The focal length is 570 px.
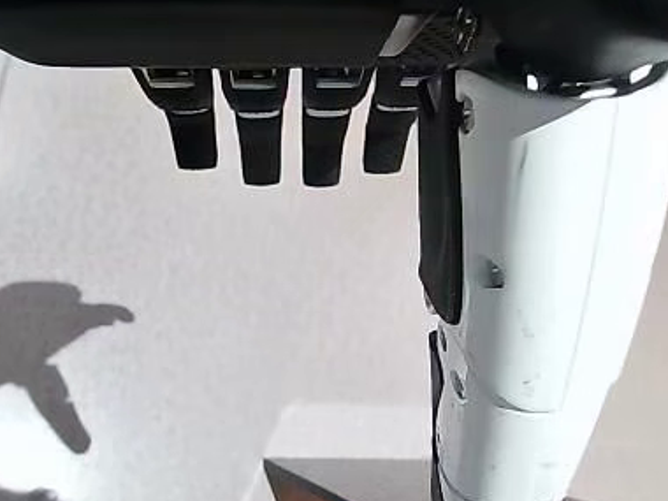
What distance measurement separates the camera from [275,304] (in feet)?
2.03

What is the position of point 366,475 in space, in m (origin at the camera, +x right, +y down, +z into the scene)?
(0.028, 0.204, 0.538)

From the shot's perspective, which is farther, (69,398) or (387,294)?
(387,294)

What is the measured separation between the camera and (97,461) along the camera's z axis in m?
0.49

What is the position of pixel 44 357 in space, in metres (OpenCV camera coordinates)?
(-0.256, 0.095, 0.498)

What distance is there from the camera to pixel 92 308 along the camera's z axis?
52.9cm

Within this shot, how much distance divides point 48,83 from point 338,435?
47.4cm

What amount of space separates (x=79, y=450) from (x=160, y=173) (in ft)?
0.92

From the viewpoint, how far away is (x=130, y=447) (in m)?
0.51

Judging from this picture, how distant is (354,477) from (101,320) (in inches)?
10.73

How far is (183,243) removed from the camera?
1.938ft

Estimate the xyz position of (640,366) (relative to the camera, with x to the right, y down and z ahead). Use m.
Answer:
(0.424, 0.159, 0.836)

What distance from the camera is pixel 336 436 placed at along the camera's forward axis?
23.70 inches

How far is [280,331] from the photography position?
0.61m

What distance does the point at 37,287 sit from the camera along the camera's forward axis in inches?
20.15

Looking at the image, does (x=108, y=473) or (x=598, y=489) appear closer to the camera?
(x=108, y=473)

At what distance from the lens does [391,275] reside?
0.70 m

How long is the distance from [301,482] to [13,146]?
0.42 metres

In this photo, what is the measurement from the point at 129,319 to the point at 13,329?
0.10 meters

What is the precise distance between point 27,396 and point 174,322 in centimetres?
14.2
